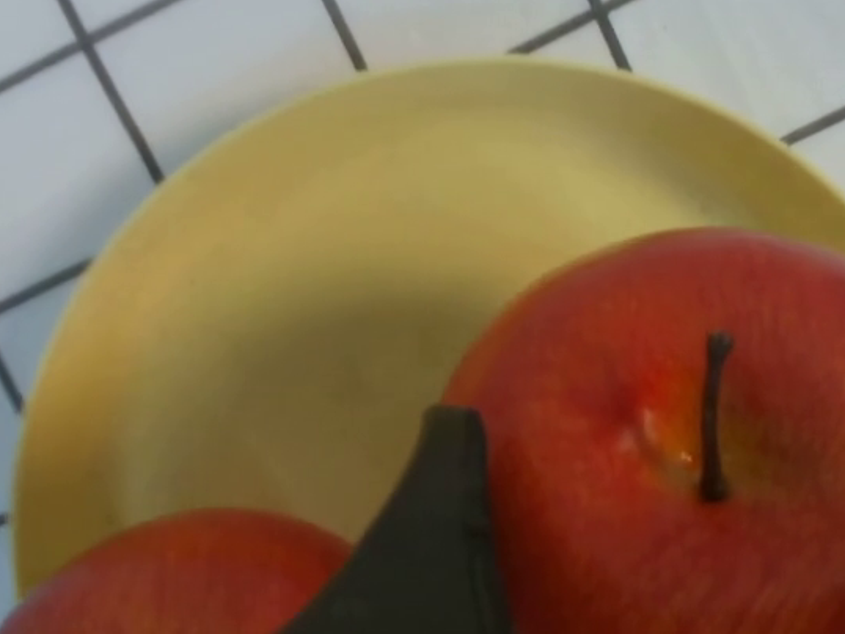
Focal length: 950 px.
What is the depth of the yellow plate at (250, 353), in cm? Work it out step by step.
Actual size ≈ 15.7 cm
Edge pixels: (21, 458), (748, 126)
Size in the image = sqrt((748 - 21)^2 + (458 - 126)^2) = 799 px
Distance = focal length * actual size / size in the image = 950 * 15.7 / 799 = 18.7 cm
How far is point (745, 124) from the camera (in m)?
0.180
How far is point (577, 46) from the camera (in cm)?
19.9
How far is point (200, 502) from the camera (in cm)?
20.7
